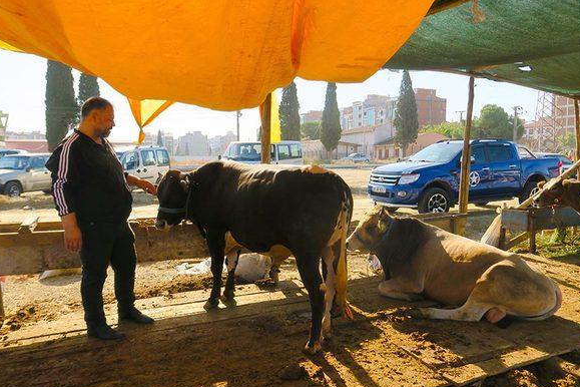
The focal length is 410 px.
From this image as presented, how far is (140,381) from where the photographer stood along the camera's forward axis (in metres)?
2.91

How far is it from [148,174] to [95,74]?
600 inches

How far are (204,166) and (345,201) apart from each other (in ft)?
5.67

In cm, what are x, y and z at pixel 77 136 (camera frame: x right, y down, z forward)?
(-171, -45, 331)

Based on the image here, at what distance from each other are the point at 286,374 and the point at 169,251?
2142 mm

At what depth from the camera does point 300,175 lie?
11.9ft

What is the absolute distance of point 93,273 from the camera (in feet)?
11.1

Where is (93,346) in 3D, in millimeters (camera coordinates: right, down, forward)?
(-1628, 1267, 3399)

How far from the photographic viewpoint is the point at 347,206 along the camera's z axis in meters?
3.67

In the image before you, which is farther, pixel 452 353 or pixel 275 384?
pixel 452 353

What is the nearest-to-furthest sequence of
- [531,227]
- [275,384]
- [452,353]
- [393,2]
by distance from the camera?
[393,2] < [275,384] < [452,353] < [531,227]

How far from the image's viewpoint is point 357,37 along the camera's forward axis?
8.83 ft

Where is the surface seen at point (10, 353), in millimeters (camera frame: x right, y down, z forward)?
(-2247, 1285, 3295)

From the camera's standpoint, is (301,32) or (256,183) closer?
(301,32)

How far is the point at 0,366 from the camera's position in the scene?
310 cm

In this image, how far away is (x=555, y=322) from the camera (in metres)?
4.11

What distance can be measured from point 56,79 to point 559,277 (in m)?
27.9

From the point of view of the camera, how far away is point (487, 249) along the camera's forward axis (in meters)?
4.37

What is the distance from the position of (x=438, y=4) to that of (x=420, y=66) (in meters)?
1.94

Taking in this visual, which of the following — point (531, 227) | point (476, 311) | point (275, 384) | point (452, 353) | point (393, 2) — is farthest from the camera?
point (531, 227)

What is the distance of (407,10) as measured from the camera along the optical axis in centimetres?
247

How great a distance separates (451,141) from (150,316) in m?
10.1

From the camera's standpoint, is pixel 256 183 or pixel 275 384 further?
pixel 256 183
